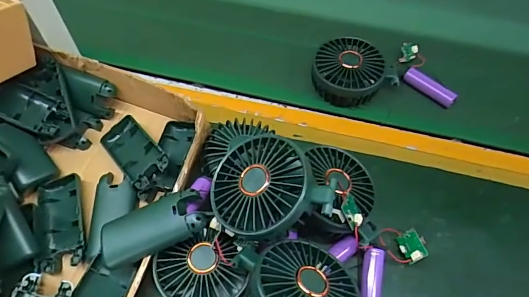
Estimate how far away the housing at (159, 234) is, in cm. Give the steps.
Edges: (101, 263), (205, 215)
Physical size ≈ 9.8 cm
Size in pixels = sqrt((205 - 101)^2 + (263 - 215)^2) = 115 px
Focal length ≈ 390 px
Distance = focal length * physical size / size in pixels = 390 * 9.8 / 115 = 33.2 cm
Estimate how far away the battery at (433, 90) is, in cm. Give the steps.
Edges: (405, 72), (453, 102)
Physical size ≈ 7.1 cm
Size in pixels = sqrt((453 - 405)^2 + (102 - 72)^2) = 57 px
Distance = focal length * physical size / size in pixels = 390 * 7.1 / 57 = 48.6 cm
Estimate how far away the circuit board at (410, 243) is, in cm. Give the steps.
Edges: (404, 231), (419, 260)
Physical size ≈ 3.1 cm
Size in pixels = sqrt((419 - 404)^2 + (260 - 231)^2) = 33 px
Distance = focal length * physical size / size in pixels = 390 * 3.1 / 33 = 36.6 cm
